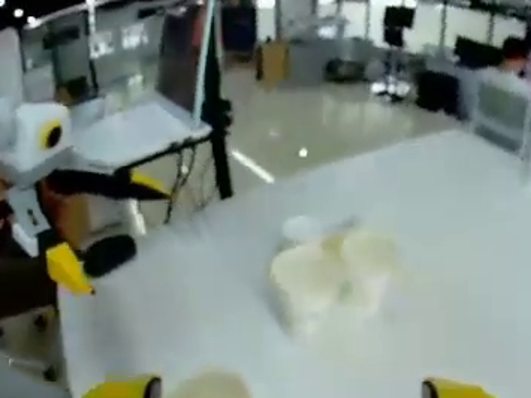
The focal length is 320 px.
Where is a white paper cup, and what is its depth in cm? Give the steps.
Location: (370, 253)
Edge pixels: (347, 271), (397, 271)
Size in pixels = 397 − 347 = 50 px
Physical size ≈ 5.4 cm
Distance from the camera = focal length × physical size ÷ size in pixels = 320 × 5.4 ÷ 50 = 34.6 cm
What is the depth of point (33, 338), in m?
1.158
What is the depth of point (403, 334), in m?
0.352
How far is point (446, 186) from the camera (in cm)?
63.5
